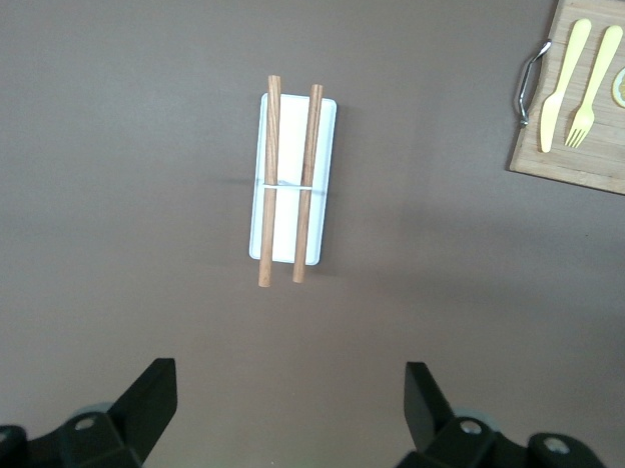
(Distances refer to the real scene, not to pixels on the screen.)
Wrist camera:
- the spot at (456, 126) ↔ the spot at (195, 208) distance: 40cm.
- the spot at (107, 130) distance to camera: 56cm.
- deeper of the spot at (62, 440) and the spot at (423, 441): The spot at (423, 441).
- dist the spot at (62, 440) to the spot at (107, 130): 55cm.
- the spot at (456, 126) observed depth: 55cm.
